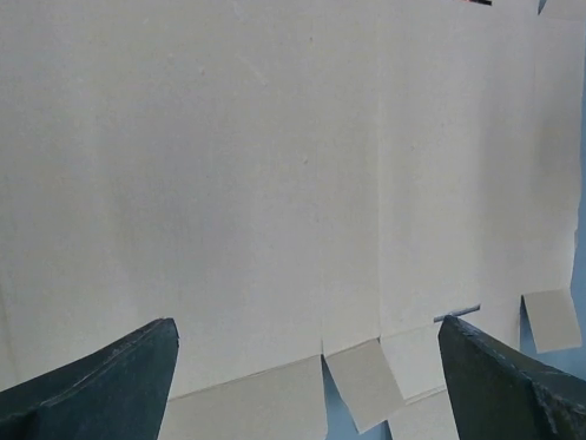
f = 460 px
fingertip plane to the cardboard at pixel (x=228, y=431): 3.2 cm
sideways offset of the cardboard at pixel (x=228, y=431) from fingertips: 5.1 cm to the left
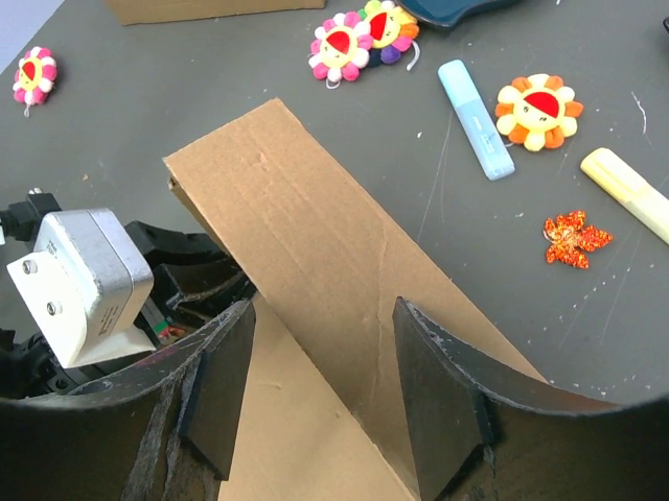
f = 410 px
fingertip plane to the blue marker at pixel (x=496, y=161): 19.3 cm
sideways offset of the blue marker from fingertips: 13.7 cm to the right
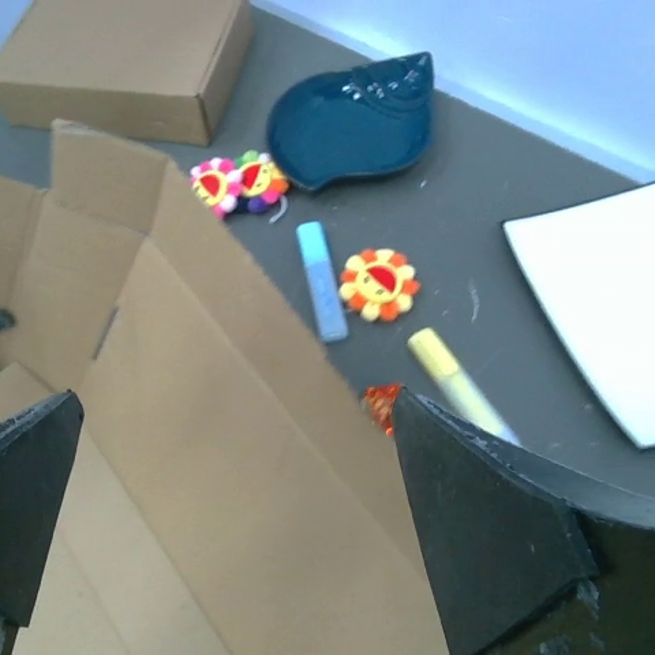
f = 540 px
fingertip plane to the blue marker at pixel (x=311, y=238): 30.1 cm
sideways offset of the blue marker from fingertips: 6.2 cm to the right
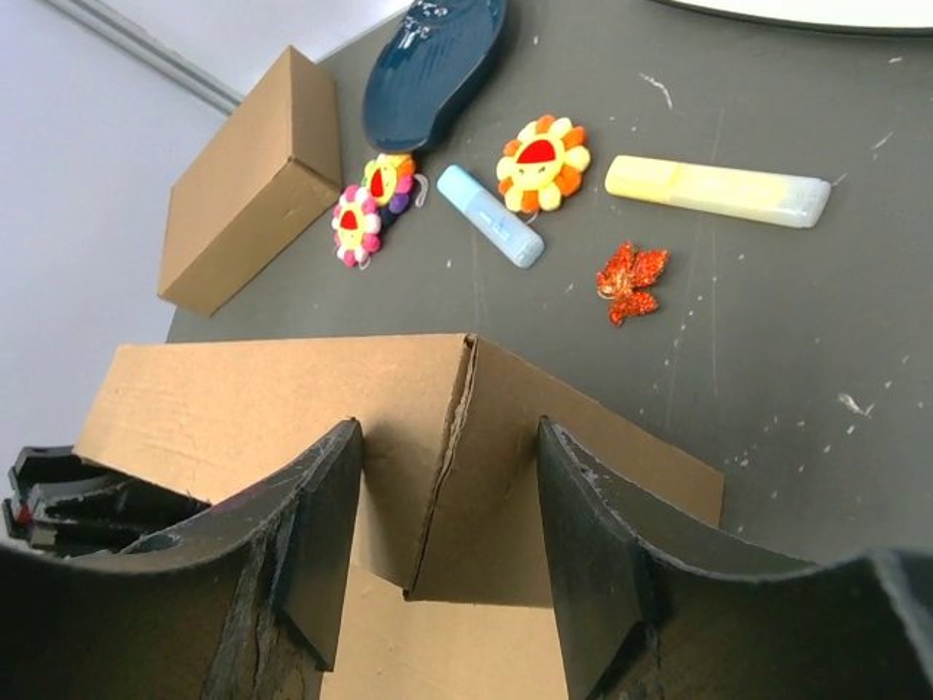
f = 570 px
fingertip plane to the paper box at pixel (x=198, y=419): 4.1 cm
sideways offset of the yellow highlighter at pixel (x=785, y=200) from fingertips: 15.2 cm to the right
